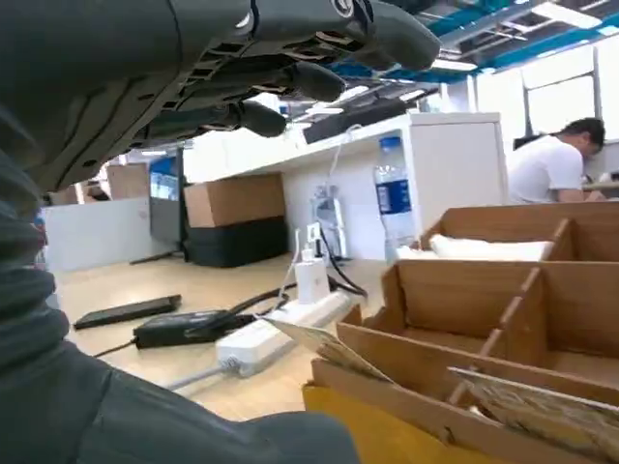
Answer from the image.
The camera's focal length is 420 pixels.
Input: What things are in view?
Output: Robot hand, divided box, water bottle, power strip, cables, cardboard box, cards, person
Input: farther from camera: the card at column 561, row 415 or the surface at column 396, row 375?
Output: surface at column 396, row 375
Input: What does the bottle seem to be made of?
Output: Clear plastic
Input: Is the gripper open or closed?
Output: The robot hand looks open, with its fingers extended.
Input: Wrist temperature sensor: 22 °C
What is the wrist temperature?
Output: The wrist temperature is 22 °C.
